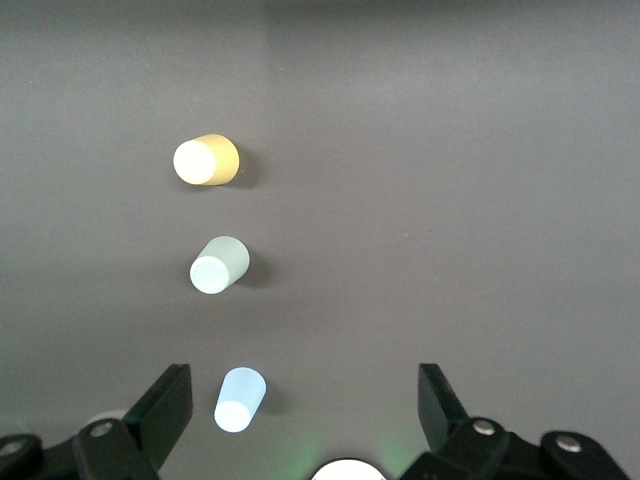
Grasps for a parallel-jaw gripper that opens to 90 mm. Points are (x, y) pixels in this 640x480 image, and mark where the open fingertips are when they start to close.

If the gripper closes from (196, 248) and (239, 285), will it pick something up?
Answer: Yes

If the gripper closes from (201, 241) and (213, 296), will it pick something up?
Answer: Yes

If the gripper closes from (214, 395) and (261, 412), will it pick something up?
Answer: Yes

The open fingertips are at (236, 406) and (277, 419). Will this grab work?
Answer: No

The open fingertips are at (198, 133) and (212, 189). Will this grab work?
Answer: Yes

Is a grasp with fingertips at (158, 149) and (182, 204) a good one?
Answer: No

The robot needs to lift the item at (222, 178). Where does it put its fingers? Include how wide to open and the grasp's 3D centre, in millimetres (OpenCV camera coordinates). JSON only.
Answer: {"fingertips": [[200, 131], [213, 191]], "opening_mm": 82, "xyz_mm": [-160, -110, 534]}

